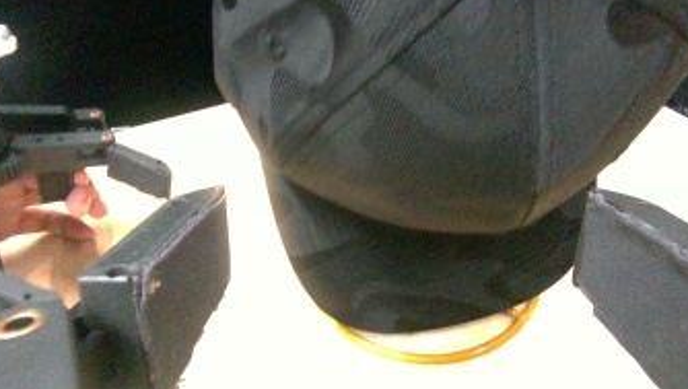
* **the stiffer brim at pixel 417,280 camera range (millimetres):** 243
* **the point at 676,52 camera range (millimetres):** 130
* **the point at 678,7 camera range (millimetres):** 124
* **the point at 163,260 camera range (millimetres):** 71
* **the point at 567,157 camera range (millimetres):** 134
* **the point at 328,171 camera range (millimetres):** 150
